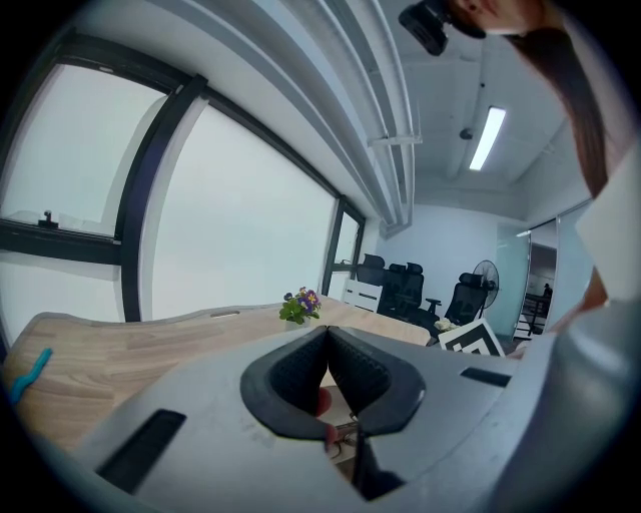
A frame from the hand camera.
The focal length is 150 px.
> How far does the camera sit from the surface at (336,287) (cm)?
207.5cm.
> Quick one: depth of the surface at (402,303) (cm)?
189.7cm.
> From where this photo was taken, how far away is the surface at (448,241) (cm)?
255.5cm.
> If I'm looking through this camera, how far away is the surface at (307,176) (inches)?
51.2in.
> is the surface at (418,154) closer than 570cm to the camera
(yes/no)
Yes.
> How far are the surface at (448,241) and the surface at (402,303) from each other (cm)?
184.8cm.
